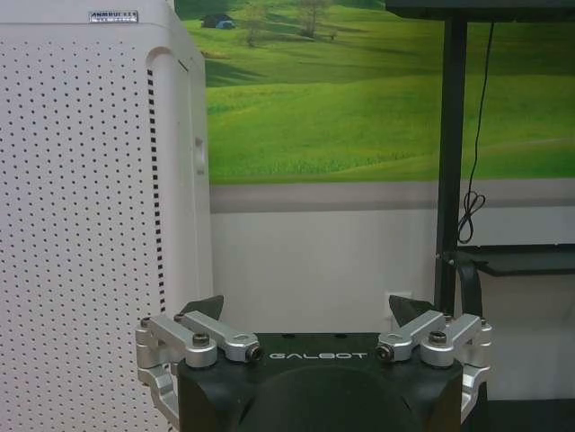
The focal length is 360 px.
measured depth of the spot at (313,148):
105 cm
range to the spot at (363,109):
104 cm
the spot at (331,157) depth from viewpoint:
106 cm
distance from camera to the spot at (361,132):
105 cm
the spot at (531,337) distance to camera:
113 cm
distance from camera to the spot at (252,58):
102 cm
